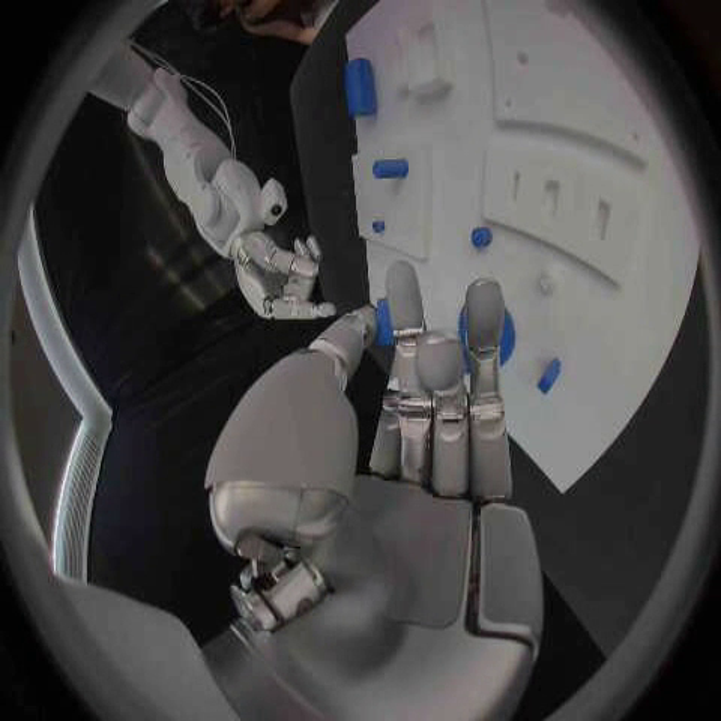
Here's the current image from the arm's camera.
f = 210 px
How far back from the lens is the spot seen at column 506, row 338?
around 15 cm
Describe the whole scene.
A grey robotic hand reaches over a white surface with raised panels, slots and several blue pieces. Another robotic arm and hand, in white and grey, is at the upper left against a dark background. The view is round with dark edges, like that of a fisheye camera.
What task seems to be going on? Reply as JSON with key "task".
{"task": "handling small blue pieces on a white board with slots"}
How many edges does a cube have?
Twelve edges
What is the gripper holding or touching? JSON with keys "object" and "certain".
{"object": "possibly a blue piece near the thumb and fingertips", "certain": false}
